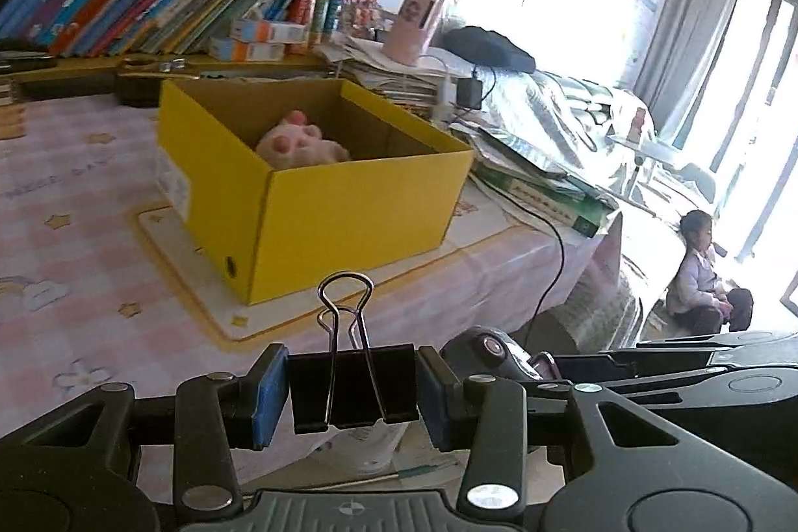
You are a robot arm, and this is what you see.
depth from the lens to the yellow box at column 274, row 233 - 13.5 in
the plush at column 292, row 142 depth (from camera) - 19.9 in
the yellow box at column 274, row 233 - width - 11.5 in
